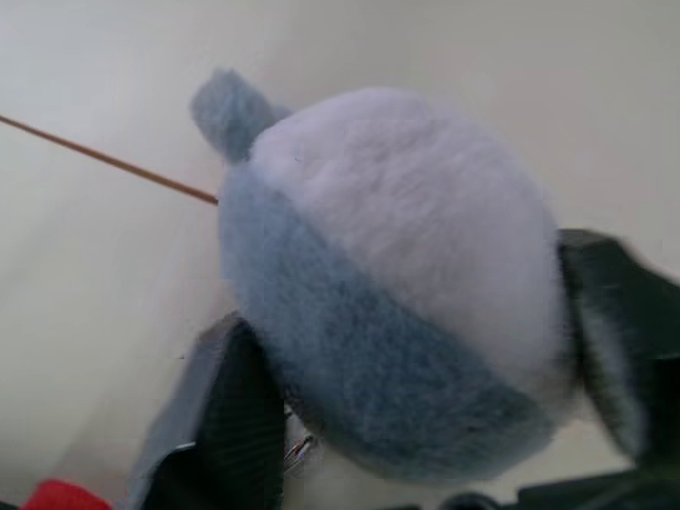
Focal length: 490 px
(1) In this picture, how far from the camera is the grey-blue fluffy ball at (x=387, y=284) in centimetres? Roughly is fine.
Solution: 7cm
(2) Give the depth of the spot at pixel (x=222, y=121) relative to the camera. (Unit: centimetres) Roughly is fine.
Solution: 9cm
(3) The spot at pixel (x=305, y=281) is how far from the camera in centimetres? Roughly is fine.
Solution: 7cm
(4) What's the distance to the spot at pixel (x=406, y=475) from the camera position in centimetres? Roughly is fine.
Solution: 7cm
(5) what's the real distance the spot at pixel (x=404, y=289) to the spot at pixel (x=234, y=107)
(Unit: centimetres) Roughly is fine.
Solution: 5cm
